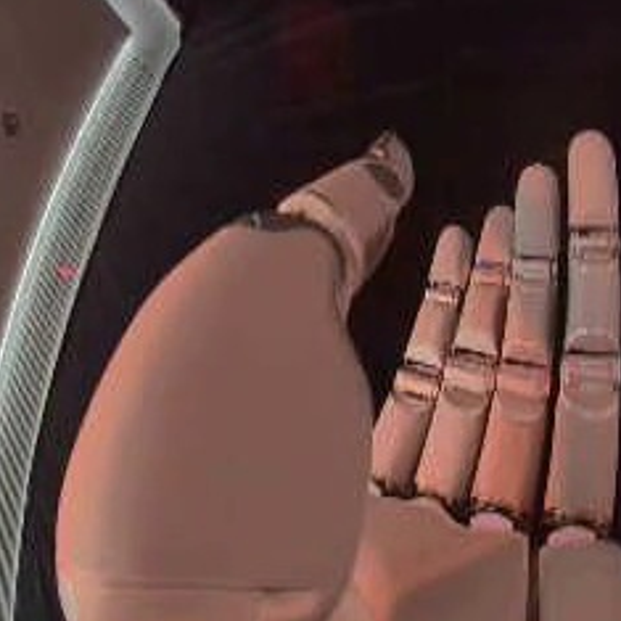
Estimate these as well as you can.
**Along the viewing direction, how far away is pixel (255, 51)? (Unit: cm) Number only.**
109.4

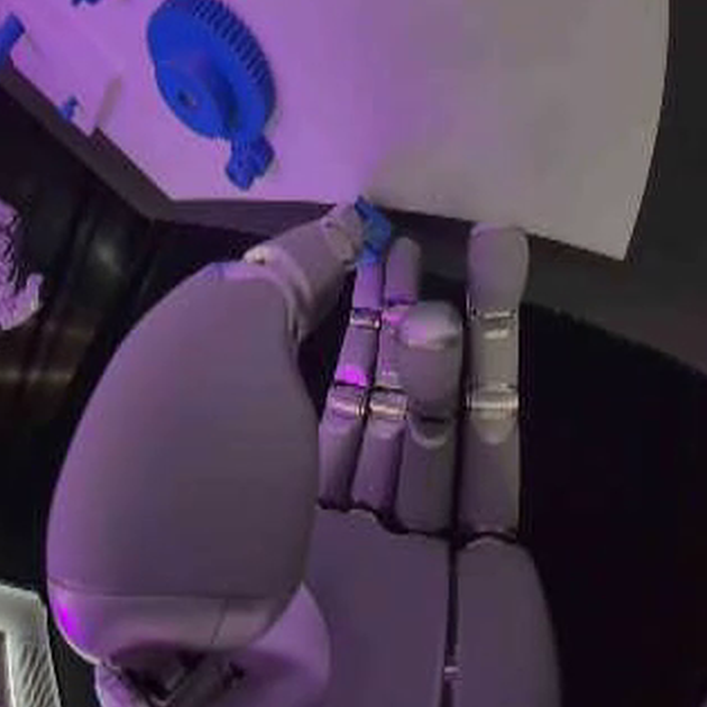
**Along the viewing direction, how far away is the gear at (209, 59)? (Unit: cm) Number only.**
8.1

